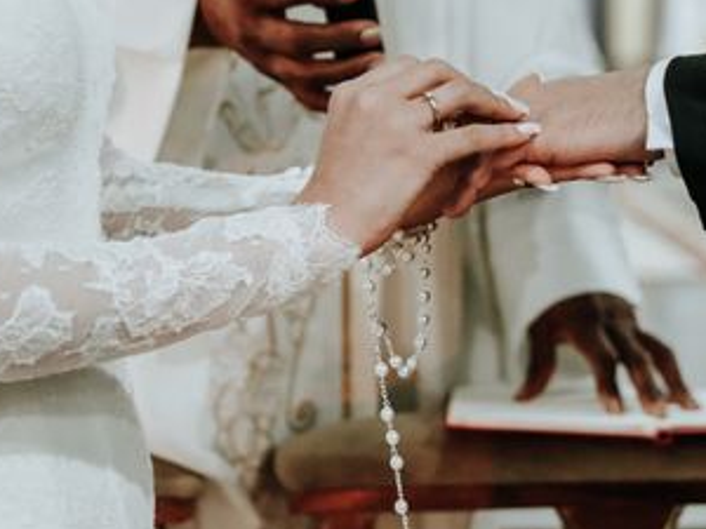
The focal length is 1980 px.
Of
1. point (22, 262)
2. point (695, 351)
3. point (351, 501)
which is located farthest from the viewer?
point (695, 351)

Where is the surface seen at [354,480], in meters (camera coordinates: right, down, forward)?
(0.00, 0.29, 2.65)

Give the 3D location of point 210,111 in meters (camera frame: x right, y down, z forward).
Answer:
(-0.21, -0.23, 2.93)

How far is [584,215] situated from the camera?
9.61ft

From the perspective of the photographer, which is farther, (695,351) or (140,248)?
(695,351)

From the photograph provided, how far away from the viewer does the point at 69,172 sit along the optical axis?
181cm

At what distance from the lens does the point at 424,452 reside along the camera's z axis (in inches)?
106

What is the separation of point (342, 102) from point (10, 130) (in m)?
0.29

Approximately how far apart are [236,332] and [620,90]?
1.36m

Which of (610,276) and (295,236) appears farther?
(610,276)

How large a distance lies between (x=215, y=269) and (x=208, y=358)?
1355 mm

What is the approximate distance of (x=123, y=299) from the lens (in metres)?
1.62

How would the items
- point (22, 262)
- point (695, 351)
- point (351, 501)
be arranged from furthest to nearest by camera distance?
point (695, 351) > point (351, 501) > point (22, 262)

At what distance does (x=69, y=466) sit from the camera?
179 cm

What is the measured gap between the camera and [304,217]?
5.64 feet

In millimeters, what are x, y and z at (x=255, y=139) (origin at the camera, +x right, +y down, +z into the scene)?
(-148, -190, 3016)

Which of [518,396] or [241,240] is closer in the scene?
[241,240]

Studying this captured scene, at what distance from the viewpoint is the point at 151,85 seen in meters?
2.79

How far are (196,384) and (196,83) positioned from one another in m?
0.45

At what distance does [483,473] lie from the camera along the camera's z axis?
2574mm

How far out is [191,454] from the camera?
2931 millimetres

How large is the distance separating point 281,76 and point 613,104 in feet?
2.82

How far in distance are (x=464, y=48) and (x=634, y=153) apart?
1.38 m
